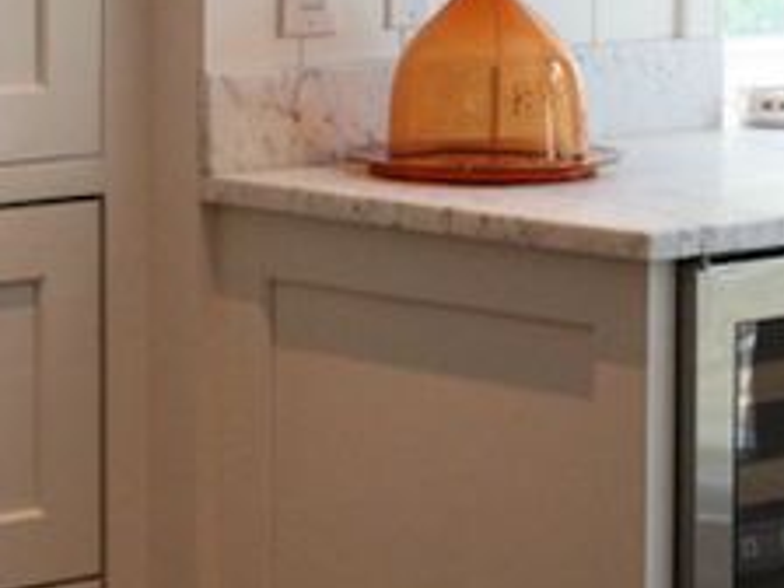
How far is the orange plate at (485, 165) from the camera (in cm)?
398.2
